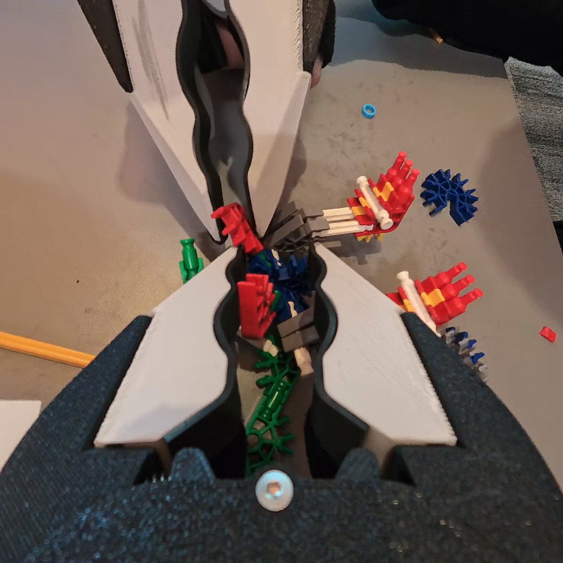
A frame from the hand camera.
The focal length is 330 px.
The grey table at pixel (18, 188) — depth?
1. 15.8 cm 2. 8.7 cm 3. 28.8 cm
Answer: 1
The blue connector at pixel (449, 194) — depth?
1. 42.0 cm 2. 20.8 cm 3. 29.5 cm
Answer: 2
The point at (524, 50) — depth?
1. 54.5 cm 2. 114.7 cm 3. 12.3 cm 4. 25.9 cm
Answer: 4
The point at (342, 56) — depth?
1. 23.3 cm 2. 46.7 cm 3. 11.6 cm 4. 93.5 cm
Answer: 1
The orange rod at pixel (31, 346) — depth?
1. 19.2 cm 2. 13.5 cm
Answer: 2
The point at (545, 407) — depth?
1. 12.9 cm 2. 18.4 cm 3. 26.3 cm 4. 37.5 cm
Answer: 2
